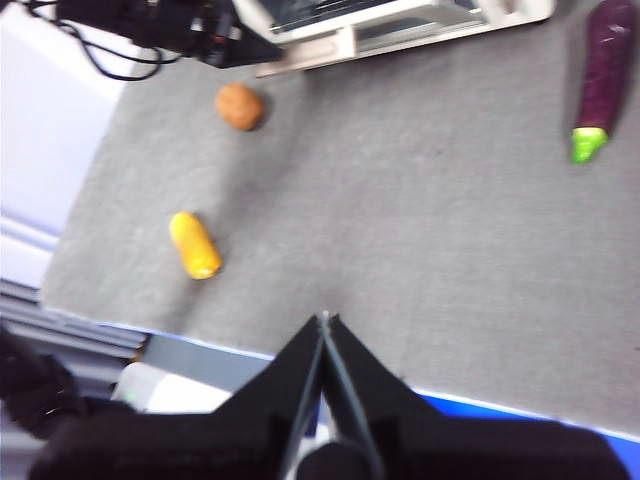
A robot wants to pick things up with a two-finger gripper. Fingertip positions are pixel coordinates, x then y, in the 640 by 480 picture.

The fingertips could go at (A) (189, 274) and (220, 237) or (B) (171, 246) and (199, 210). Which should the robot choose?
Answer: A

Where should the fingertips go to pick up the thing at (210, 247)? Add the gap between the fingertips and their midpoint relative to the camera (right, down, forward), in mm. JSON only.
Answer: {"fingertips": [[181, 266], [216, 222]], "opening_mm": 82, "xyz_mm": [-185, 9, 649]}

